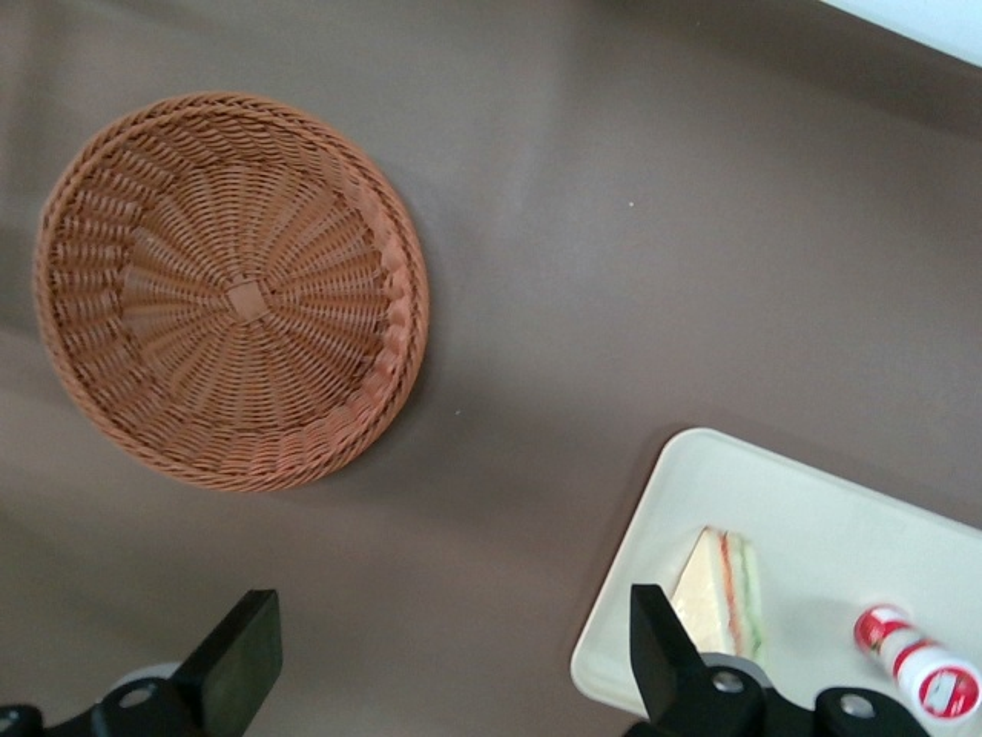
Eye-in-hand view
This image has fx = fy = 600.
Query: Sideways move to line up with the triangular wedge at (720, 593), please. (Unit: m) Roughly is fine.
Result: right by 0.21
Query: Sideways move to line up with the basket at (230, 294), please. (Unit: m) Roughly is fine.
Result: left by 0.20
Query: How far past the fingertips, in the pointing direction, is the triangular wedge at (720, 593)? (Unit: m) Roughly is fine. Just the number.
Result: 0.33
